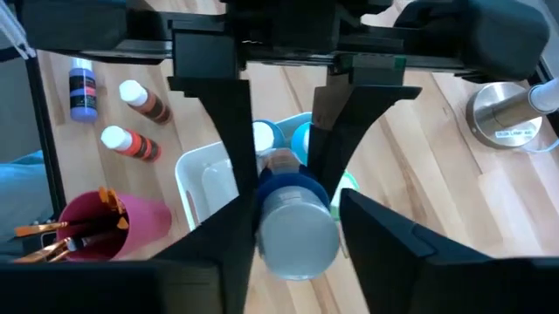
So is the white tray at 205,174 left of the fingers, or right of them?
left
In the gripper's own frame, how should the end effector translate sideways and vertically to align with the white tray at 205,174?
left by 118 mm and down by 119 mm
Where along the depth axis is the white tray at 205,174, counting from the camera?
417 mm
